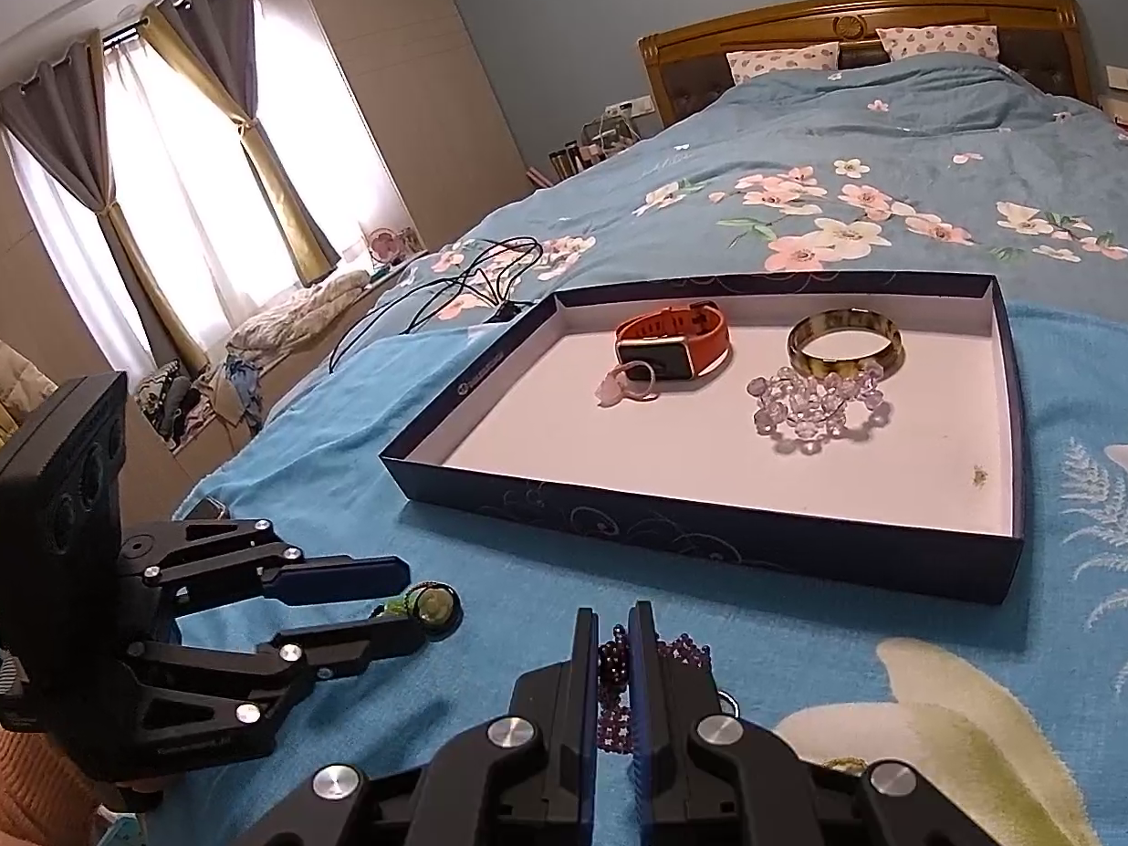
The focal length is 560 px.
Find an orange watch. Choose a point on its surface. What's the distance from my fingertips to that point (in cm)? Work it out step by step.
Where the fingertips would meet: at (612, 641), depth ≈ 12.9 cm
Orange watch: at (678, 342), depth ≈ 28.5 cm
Forward = object depth - fingertip depth = 28.5 - 12.9 = 15.6 cm
Right of the fingertips ≈ 3.6 cm
Down from the fingertips ≈ -11.2 cm
Straight-line distance = √(forward² + right² + down²) = √(15.6² + 3.6² + (-11.2)²) = 19.5 cm
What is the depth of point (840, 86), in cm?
134.7
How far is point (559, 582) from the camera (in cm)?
22.4
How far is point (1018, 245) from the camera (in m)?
0.465
